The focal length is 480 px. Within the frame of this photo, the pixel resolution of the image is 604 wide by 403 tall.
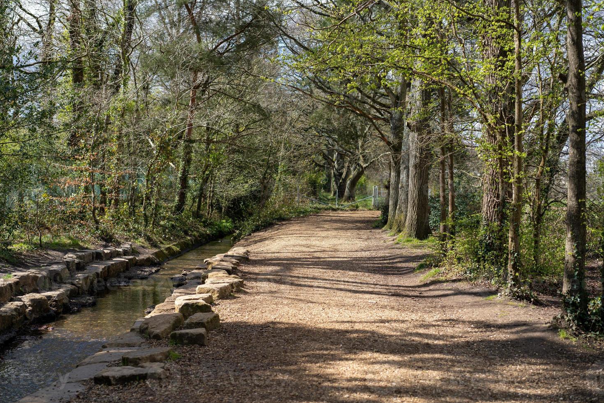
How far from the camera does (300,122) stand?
82.6ft

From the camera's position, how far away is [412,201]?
12.7 metres

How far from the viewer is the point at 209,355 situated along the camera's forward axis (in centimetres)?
451

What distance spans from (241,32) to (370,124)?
12449 mm

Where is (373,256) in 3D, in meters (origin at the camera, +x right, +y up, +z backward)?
(1.71, -1.31, -11.38)

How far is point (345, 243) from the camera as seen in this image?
13546 millimetres

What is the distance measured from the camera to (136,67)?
1396 centimetres

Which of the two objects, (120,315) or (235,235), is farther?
(235,235)

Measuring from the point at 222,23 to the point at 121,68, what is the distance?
3.17 metres

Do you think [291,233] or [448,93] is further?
[291,233]

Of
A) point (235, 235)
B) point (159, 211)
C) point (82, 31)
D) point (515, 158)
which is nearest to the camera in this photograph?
point (515, 158)

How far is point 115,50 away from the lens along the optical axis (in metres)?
13.2

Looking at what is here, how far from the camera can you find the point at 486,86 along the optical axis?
6.71 m

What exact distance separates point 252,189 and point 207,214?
6.97 ft

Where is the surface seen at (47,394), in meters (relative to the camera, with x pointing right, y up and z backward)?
(-2.00, -1.51, -3.73)

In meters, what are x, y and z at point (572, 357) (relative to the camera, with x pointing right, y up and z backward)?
(2.49, -1.43, -4.37)

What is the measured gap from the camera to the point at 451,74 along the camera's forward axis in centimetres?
659

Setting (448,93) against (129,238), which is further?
(129,238)

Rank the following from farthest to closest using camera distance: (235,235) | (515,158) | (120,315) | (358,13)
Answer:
(235,235), (358,13), (120,315), (515,158)

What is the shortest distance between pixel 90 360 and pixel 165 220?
1053cm

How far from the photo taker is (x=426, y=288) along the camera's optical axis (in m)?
8.01

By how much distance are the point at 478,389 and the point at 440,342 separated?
4.30 feet

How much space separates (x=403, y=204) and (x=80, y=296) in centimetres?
910
